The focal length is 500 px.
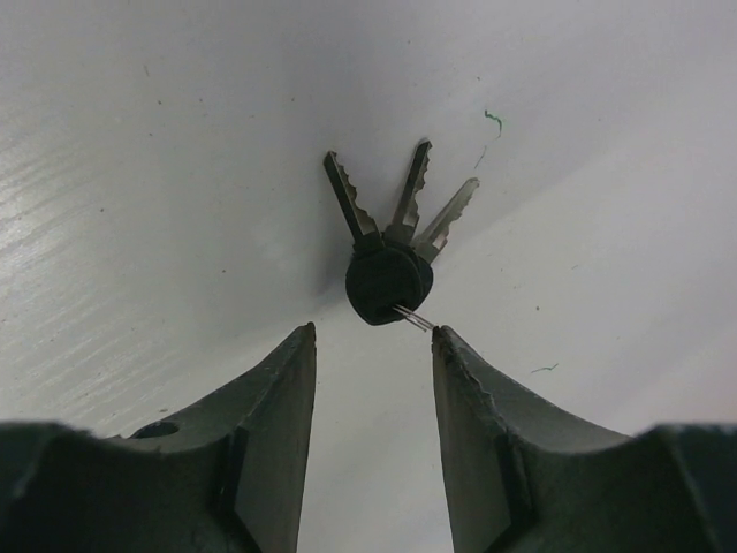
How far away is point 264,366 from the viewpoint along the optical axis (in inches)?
4.25

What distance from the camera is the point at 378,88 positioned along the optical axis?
132 millimetres

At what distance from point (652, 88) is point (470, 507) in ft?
0.539

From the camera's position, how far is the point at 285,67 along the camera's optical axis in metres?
0.119

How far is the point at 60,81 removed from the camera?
0.103 metres

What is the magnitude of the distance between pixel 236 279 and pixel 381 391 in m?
0.081

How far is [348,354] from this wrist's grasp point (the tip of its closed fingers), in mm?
31

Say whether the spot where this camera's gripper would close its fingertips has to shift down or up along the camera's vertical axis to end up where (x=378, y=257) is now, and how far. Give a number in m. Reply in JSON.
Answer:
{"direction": "up", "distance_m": 0.023}

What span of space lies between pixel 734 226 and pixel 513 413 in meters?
0.241

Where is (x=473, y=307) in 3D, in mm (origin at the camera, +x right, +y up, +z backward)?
(41, -12, -194)

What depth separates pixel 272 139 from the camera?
12.7 centimetres

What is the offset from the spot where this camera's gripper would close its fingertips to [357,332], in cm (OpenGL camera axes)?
(-0.5, -0.2, -2.5)

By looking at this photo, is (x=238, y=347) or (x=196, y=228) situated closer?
(x=196, y=228)

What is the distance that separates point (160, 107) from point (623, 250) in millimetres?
194

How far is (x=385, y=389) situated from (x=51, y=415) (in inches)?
4.38

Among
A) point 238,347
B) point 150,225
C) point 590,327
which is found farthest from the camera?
point 590,327

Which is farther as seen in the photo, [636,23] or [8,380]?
[636,23]

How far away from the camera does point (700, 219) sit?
0.767 feet

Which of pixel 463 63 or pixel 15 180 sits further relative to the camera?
pixel 463 63

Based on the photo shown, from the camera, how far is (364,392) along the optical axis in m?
0.192

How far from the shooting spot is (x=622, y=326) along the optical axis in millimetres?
252

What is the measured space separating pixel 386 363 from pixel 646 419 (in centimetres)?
24.2

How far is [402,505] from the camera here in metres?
0.250

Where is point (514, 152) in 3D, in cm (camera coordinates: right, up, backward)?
(4.8, 4.1, -16.3)

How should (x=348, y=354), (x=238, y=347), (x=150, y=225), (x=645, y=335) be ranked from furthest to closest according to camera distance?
1. (x=645, y=335)
2. (x=348, y=354)
3. (x=238, y=347)
4. (x=150, y=225)

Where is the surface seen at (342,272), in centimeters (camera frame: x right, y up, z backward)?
(-0.8, 0.1, -15.8)

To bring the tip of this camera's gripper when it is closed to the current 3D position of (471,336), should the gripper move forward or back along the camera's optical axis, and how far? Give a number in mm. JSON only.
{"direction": "forward", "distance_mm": 54}
